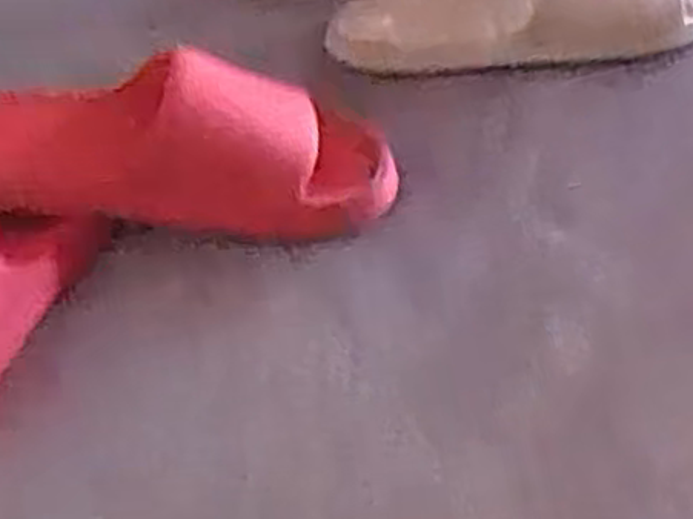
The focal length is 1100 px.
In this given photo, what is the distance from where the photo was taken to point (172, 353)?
1.835 feet

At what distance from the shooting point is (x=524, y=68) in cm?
72.5

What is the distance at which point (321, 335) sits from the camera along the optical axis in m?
0.565

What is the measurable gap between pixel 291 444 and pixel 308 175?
15.9 cm

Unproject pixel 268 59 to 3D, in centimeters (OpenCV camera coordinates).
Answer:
(-5.7, -14.6, 79.6)

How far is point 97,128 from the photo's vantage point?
24.20 inches

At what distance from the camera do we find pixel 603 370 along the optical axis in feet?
1.717

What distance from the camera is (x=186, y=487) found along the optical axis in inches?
19.93

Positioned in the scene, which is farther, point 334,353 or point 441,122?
point 441,122

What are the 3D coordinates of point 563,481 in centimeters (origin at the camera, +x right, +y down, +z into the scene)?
(9.7, 9.9, 48.8)

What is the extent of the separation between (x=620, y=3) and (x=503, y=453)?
1.203ft

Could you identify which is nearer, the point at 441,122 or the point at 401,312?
the point at 401,312

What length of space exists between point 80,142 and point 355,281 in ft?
0.564

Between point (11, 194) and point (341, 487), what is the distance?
0.819 ft

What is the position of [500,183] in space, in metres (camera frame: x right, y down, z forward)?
(0.091, -0.045, 0.645)

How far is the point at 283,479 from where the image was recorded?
1.668 ft

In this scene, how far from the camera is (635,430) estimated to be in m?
0.496

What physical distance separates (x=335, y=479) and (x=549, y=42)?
0.362 metres

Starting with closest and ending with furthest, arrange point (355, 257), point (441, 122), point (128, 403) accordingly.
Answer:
point (128, 403)
point (355, 257)
point (441, 122)

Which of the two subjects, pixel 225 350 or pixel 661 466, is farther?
pixel 225 350

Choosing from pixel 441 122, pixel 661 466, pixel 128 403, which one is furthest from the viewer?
pixel 441 122

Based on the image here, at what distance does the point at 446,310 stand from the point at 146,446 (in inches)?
6.54

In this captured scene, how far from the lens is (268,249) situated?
0.610 m
